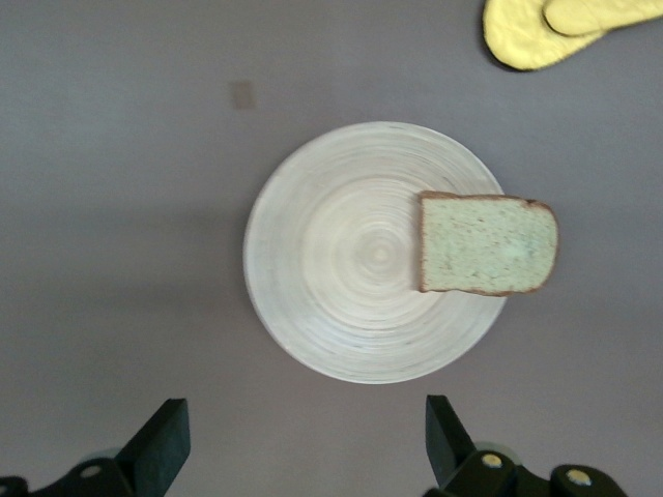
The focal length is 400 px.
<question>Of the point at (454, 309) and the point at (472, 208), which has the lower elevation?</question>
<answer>the point at (454, 309)</answer>
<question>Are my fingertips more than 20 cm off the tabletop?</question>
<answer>yes</answer>
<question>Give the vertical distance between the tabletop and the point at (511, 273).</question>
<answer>6.1 cm</answer>
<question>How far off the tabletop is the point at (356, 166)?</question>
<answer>2.6 cm</answer>
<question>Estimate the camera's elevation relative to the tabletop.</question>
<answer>47.2 cm</answer>
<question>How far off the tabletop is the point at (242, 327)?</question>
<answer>0.0 cm</answer>
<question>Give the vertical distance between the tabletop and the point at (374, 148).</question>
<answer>3.3 cm</answer>
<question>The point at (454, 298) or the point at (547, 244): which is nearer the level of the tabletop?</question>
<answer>the point at (454, 298)</answer>
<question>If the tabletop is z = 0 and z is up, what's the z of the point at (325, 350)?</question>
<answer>3.0 cm</answer>
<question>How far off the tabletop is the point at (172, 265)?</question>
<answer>0.0 cm</answer>
